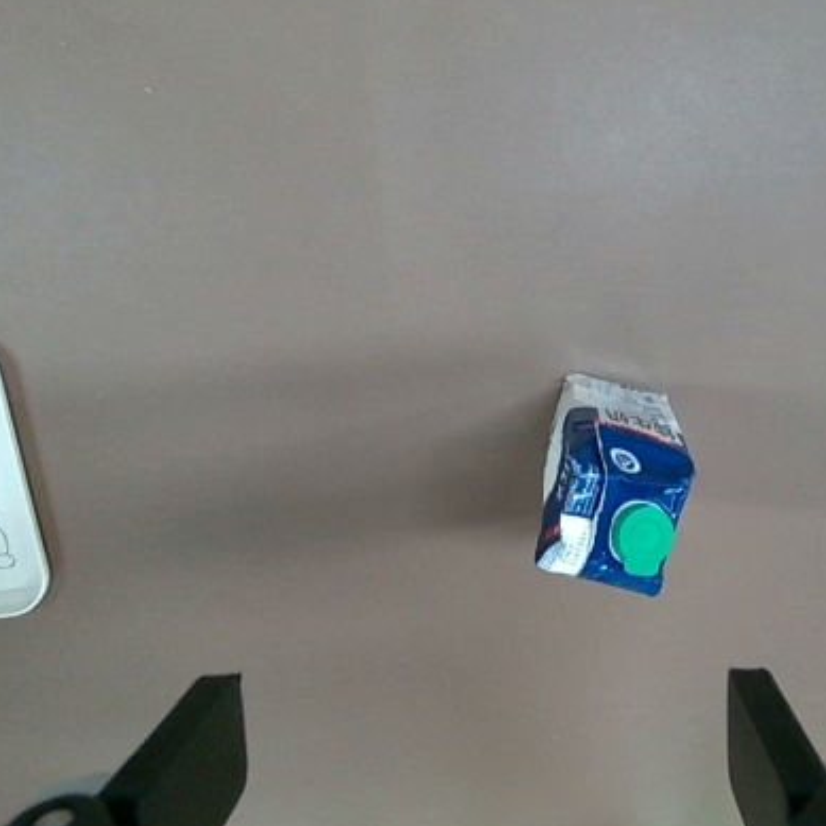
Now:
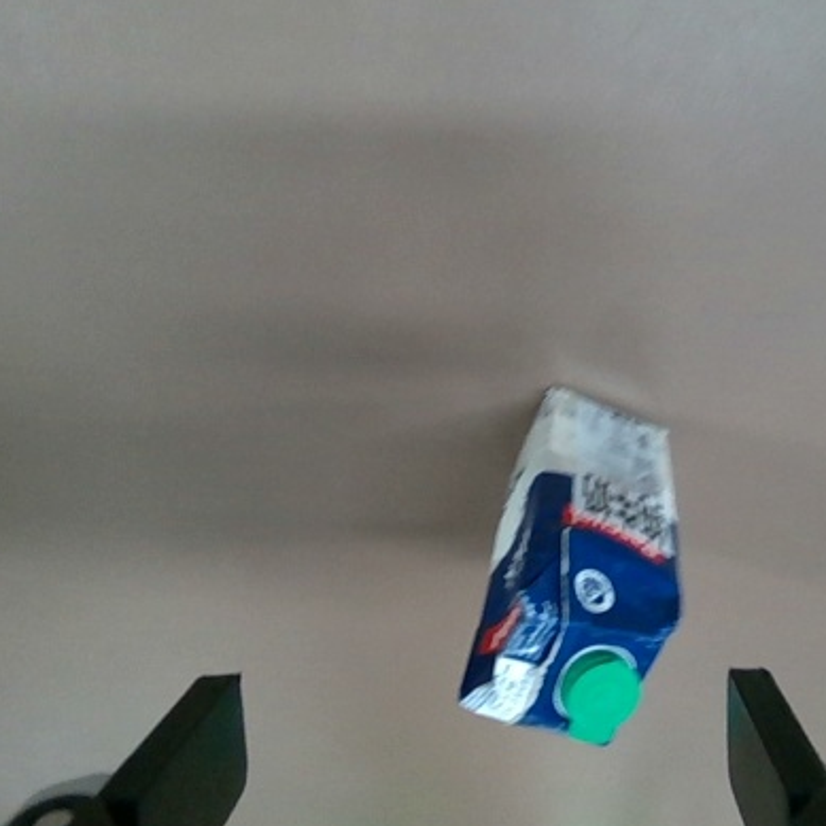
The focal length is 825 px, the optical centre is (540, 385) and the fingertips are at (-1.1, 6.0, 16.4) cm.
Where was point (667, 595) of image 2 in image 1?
[682, 462]
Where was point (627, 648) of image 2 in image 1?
[658, 502]
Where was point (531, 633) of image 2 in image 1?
[583, 490]
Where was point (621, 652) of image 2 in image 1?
[654, 505]
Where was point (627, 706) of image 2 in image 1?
[666, 544]
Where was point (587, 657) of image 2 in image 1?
[628, 508]
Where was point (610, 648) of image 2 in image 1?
[645, 502]
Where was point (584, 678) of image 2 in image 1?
[629, 520]
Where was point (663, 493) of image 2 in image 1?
[670, 421]
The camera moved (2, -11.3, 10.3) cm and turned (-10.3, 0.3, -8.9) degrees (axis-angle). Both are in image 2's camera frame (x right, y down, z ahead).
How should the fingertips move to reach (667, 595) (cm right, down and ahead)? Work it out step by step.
Match in image 1: (682, 462)
Lens distortion: small
Corrected for the turn = (682, 462) rotated by (10.3, -0.3, 8.9) degrees = (675, 335)
Parallax in y = 335 − 595 = -260 px
Pixels from centre = 335 − 385 = -50 px
Depth = (focal length × move down − pixels from centre × move ahead) ÷ parallax = (825 × (-11.3) − (-50) × 10.3) ÷ (-260) = (-9322.5 − (-515)) ÷ (-260) = -8807.5 ÷ (-260) = 33.9 cm
Right of the camera = (x − centre x) × depth ÷ focal length = (667 − 540) × 33.9 ÷ 825 = 5.2 cm
Down from the camera = (y − centre y) × depth ÷ focal length = (595 − 385) × 33.9 ÷ 825 = 8.6 cm
From the fingertips = (right, down, depth) − fingertips = (5.2, 8.6, 33.9) − (-1.1, 6.0, 16.4) = (6.3, 2.6, 17.5) cm
Would closing now pinch that exact spot? no
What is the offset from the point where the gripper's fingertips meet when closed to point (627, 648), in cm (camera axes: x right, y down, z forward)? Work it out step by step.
Match in image 1: (658, 502)
Lens distortion: small
Corrected for the turn = (658, 502) rotated by (10.3, -0.3, 8.9) degrees = (644, 370)
Parallax in y = 370 − 648 = -278 px
Pixels from centre = 370 − 385 = -15 px
Depth = (focal length × move down − pixels from centre × move ahead) ÷ parallax = (825 × (-11.3) − (-15) × 10.3) ÷ (-278) = (-9322.5 − (-154.5)) ÷ (-278) = -9168 ÷ (-278) = 33.0 cm
Right of the camera = (x − centre x) × depth ÷ focal length = (627 − 540) × 33.0 ÷ 825 = 3.5 cm
Down from the camera = (y − centre y) × depth ÷ focal length = (648 − 385) × 33.0 ÷ 825 = 10.5 cm
From the fingertips = (right, down, depth) − fingertips = (3.5, 10.5, 33.0) − (-1.1, 6.0, 16.4) = (4.6, 4.5, 16.6) cm
Would closing now pinch that exact spot? no
